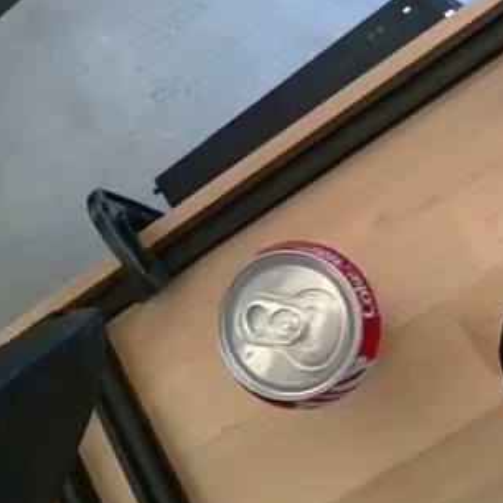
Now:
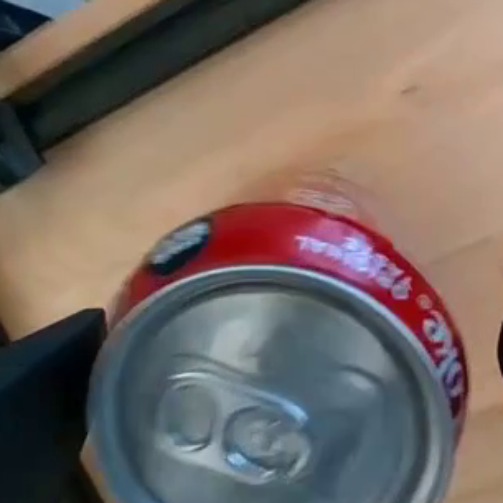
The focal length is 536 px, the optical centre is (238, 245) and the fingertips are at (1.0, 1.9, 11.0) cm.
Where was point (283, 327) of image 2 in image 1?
[293, 277]
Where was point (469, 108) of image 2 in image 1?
[414, 224]
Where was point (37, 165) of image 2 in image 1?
[168, 281]
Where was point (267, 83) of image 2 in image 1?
[295, 227]
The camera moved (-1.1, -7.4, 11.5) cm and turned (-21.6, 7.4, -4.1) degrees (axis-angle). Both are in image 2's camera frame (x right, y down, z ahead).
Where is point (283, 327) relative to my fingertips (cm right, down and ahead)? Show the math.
Match in image 1: (293, 277)
Lens distortion: small
Without the rotation = (293, 277) rotated by (21.6, -7.4, 4.1) degrees = (229, 71)
Shift in y = 71 − 327 = -256 px
Pixels from centre = 71 − 245 = -174 px
Depth = (focal length × move down − pixels from centre × move ahead) ÷ shift = (536 × (-7.4) − (-174) × 11.5) ÷ (-256) = (-3966.4 − (-2001)) ÷ (-256) = -1965.4 ÷ (-256) = 7.7 cm
Right of the camera = (x − centre x) × depth ÷ focal length = (283 − 238) × 7.7 ÷ 536 = 0.6 cm
Down from the camera = (y − centre y) × depth ÷ focal length = (327 − 245) × 7.7 ÷ 536 = 1.2 cm
From the fingertips = (right, down, depth) − fingertips = (0.6, 1.2, 7.7) − (1.0, 1.9, 11.0) = (-0.4, -0.7, -3.3) cm
Would closing now pinch that exact spot? maybe
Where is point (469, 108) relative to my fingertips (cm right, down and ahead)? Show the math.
Match in image 1: (414, 224)
Lens distortion: small
Without the rotation = (414, 224) rotated by (21.6, -7.4, 4.1) degrees = (360, 24)
Shift in x = 360 − 469 = -109 px
Pixels from centre = 360 − 238 = 122 px
Depth = (focal length × move right − pixels from centre × move ahead) ÷ shift = (536 × (-1.1) − 122 × 11.5) ÷ (-109) = (-589.6 − 1403) ÷ (-109) = -1992.6 ÷ (-109) = 18.3 cm
Right of the camera = (x − centre x) × depth ÷ focal length = (469 − 238) × 18.3 ÷ 536 = 7.9 cm
Down from the camera = (y − centre y) × depth ÷ focal length = (108 − 245) × 18.3 ÷ 536 = -4.7 cm
From the fingertips = (right, down, depth) − fingertips = (7.9, -4.7, 18.3) − (1.0, 1.9, 11.0) = (6.9, -6.6, 7.3) cm
Would closing now pinch that exact spot? no
